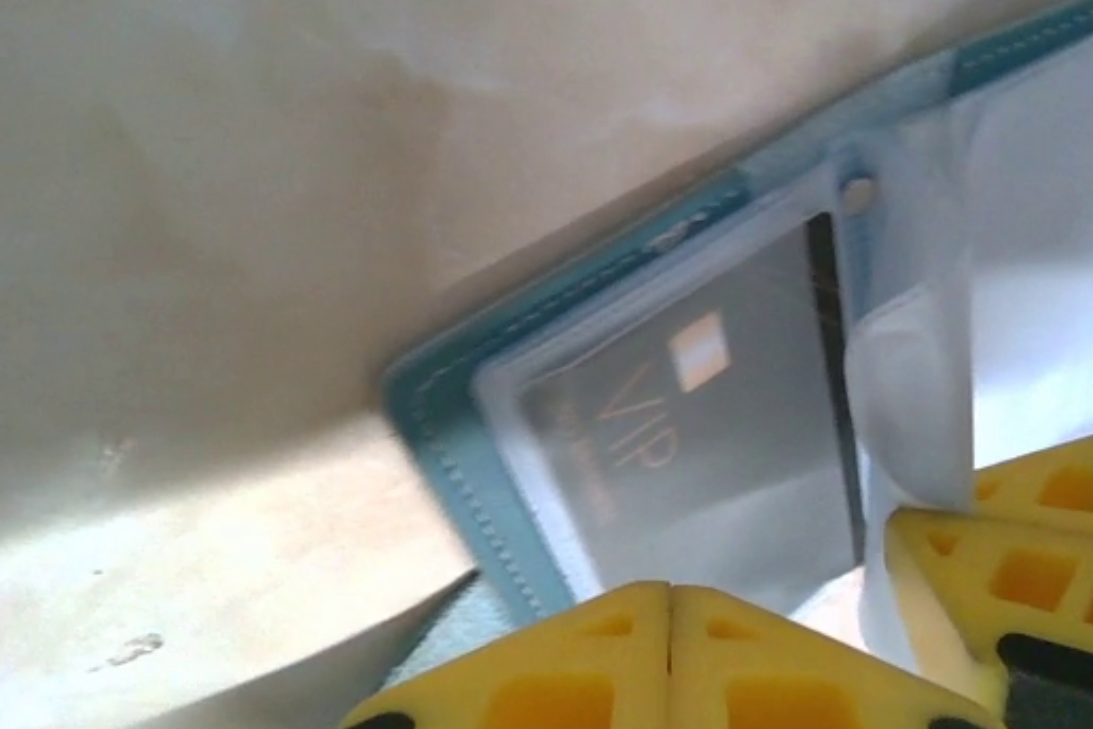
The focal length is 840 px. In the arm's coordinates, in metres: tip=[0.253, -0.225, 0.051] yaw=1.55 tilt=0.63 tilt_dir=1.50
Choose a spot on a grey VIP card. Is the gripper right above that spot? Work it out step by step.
Grey VIP card: pixel (693, 437)
Where the gripper would land: (523, 467)
Error right in the picture: about 0.029 m
Error up in the picture: about -0.006 m (as if seen from straight overhead; perspective puts the point's pixel above the landing spot)
Picture right, in the arm's axes = (cos(yaw), sin(yaw)) = (cos(1.55), sin(1.55)) = (0.021, 1.000)
Picture up, in the arm's axes = (-sin(yaw), cos(yaw)) = (-1.000, 0.021)
Move = error right * picture right + error up * picture up = 0.029 * (0.021, 1.000) + (-0.006) * (-1.000, 0.021) = (0.007, 0.029) m
Target = tip + move = (0.253, -0.225) + (0.007, 0.029) = (0.260, -0.196) m
Length of the move = sqrt(0.007^2 + 0.029^2) = 0.030 m
Lined up (within 0.02 m)? 0.030 >= 0.02, so no
